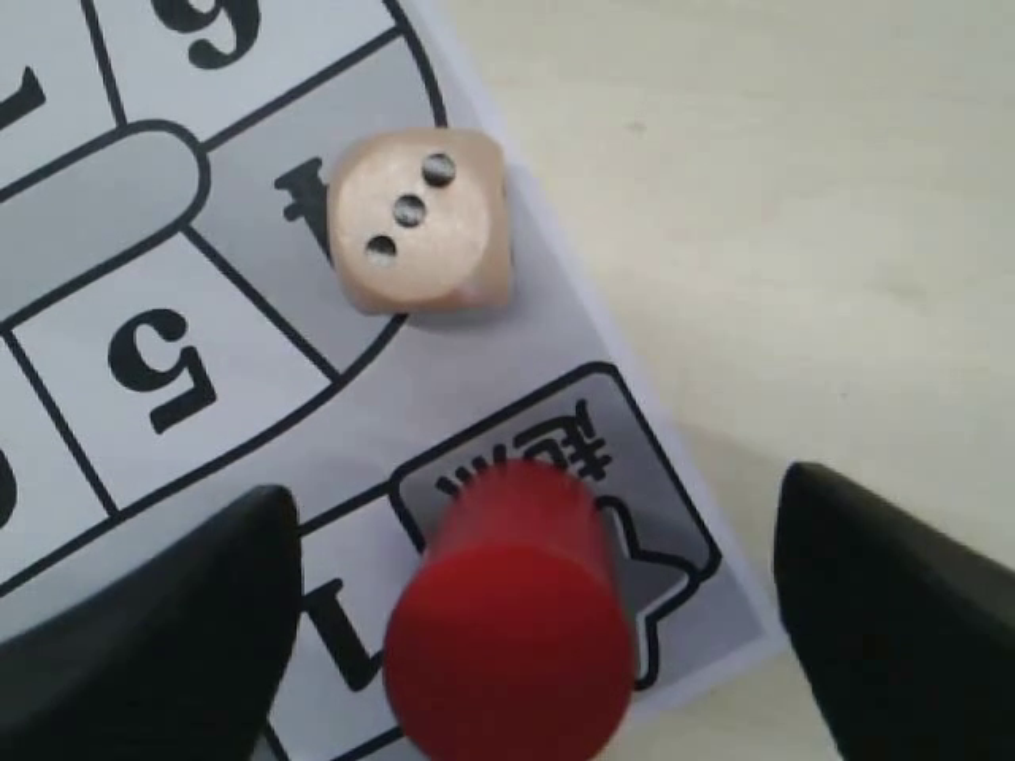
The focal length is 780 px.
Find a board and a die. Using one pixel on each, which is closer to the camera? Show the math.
Board: at (187, 360), depth ≈ 16.3 cm
Die: at (417, 205), depth ≈ 13.0 cm
Comparison: 13.0 < 16.3
Answer: die
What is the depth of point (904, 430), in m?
0.157
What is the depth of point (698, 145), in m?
0.156
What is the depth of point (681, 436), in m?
0.159
